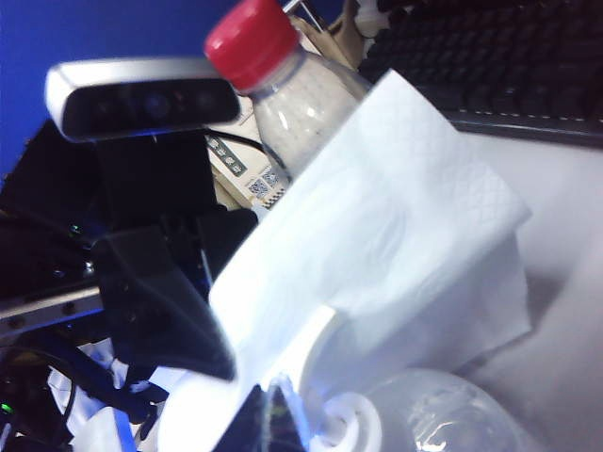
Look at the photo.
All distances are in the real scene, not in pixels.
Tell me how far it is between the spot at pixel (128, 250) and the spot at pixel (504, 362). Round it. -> 0.22 m.
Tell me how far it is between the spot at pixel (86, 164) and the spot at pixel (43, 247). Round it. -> 0.07 m.
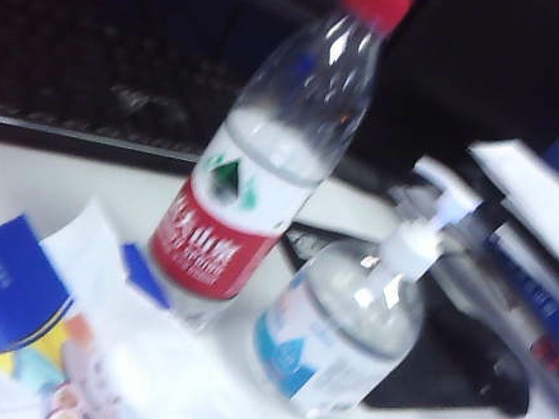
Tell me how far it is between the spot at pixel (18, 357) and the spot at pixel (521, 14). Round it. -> 0.66 m.
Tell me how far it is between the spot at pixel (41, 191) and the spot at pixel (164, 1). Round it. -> 0.26 m.
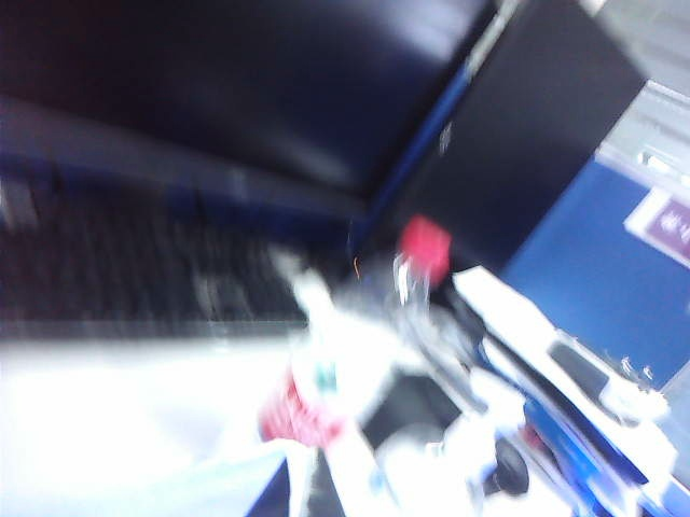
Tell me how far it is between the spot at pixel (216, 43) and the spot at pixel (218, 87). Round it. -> 0.04 m.
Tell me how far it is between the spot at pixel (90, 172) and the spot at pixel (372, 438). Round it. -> 0.40 m.
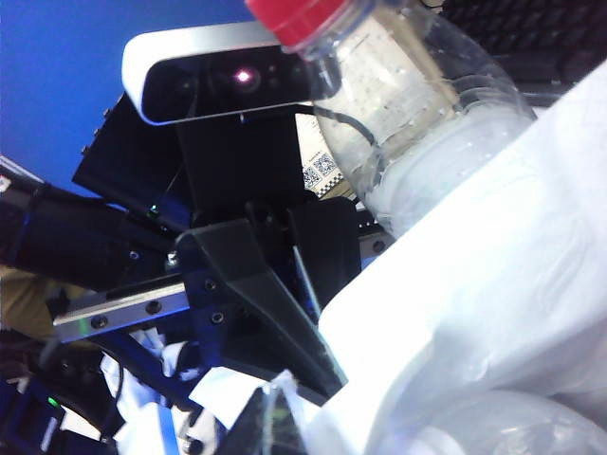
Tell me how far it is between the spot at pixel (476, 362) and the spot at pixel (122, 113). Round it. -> 0.20 m.
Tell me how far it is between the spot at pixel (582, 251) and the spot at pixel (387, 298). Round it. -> 0.04 m.
